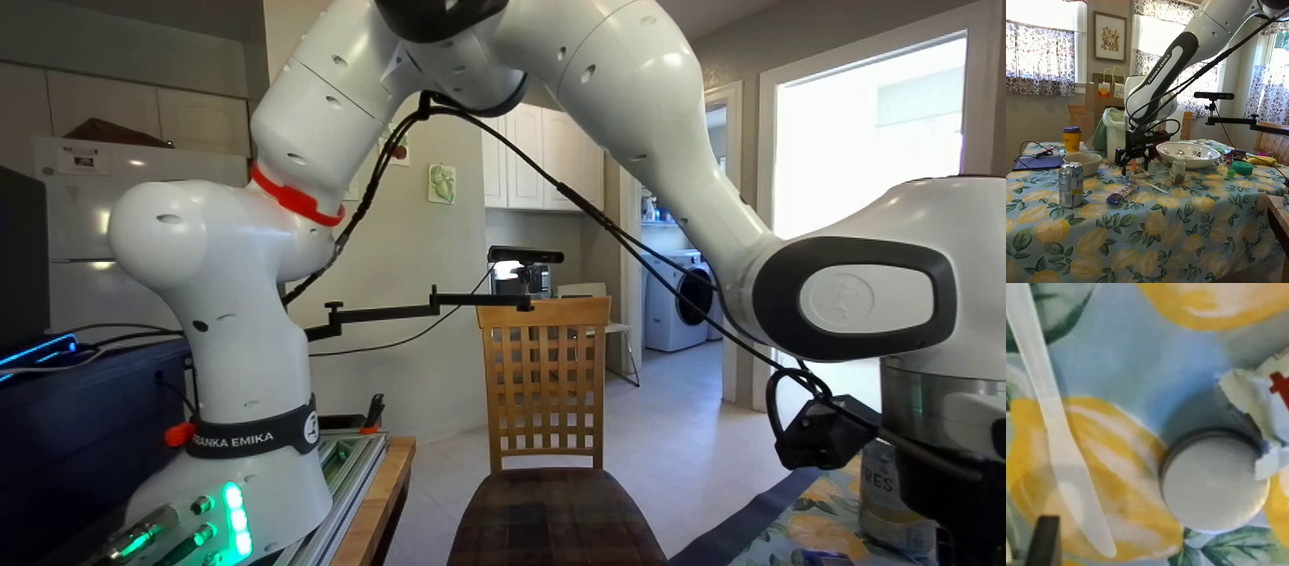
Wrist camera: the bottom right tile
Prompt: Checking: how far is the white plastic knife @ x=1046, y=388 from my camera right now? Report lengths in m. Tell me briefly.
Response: The white plastic knife @ x=1046, y=388 sits 0.192 meters from the camera.

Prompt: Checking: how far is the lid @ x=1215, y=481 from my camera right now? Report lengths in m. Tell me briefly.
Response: The lid @ x=1215, y=481 sits 0.195 meters from the camera.

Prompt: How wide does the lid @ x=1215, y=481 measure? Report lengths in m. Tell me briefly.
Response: The span of the lid @ x=1215, y=481 from edge to edge is 0.039 meters.

